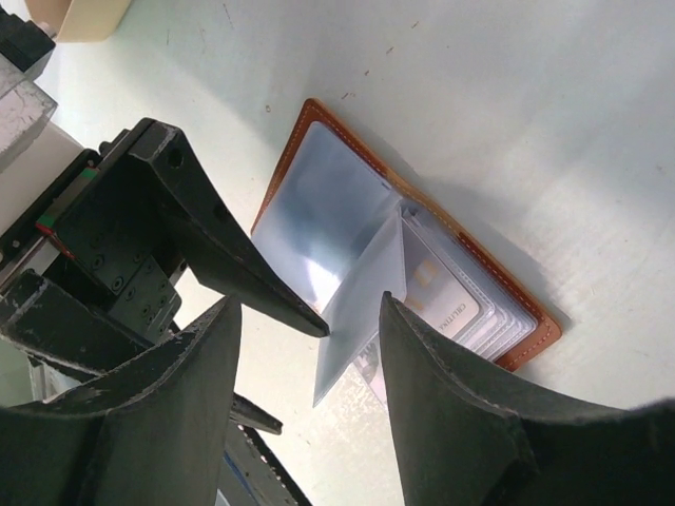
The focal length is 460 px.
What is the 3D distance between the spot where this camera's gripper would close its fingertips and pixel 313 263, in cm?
9.9

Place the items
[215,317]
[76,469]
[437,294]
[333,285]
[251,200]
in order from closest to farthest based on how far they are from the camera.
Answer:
[76,469]
[215,317]
[437,294]
[333,285]
[251,200]

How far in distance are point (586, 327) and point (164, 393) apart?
6.47 inches

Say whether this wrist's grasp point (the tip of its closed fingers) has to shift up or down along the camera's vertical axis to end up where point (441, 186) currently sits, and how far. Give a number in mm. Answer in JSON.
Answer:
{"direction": "up", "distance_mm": 46}

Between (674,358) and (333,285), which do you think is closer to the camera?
(674,358)

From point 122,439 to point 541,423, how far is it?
0.159 ft

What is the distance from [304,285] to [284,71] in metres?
0.12

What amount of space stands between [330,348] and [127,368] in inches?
5.57

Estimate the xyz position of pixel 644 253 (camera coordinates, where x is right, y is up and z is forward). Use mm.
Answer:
(105, 0, 160)

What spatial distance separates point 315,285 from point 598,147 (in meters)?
0.15

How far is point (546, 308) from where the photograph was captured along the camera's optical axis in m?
0.19

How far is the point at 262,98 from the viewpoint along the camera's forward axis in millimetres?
257

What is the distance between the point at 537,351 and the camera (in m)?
0.19

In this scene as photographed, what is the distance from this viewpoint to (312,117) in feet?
0.75

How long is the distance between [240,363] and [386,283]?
0.21 meters

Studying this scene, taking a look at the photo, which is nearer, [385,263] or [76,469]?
[76,469]

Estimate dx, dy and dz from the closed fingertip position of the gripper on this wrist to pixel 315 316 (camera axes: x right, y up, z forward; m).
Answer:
(-0.001, -0.013, 0.067)

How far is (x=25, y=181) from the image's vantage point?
0.495ft

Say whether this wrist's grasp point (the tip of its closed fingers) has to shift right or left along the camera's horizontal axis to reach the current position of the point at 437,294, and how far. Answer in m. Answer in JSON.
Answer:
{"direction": "right", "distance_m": 0.051}

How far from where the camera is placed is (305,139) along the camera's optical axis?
222 millimetres

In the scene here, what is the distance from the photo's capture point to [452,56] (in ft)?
0.59

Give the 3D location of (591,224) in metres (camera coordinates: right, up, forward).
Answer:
(0.091, 0.010, 0.168)

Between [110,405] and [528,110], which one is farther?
[528,110]

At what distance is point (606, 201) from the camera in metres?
0.16

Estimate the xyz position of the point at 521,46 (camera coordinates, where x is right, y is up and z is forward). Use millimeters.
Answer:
(65, 74, 165)

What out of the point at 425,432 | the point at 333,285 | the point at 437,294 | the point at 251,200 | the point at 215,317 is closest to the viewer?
the point at 425,432

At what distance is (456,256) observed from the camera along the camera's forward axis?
7.51 inches
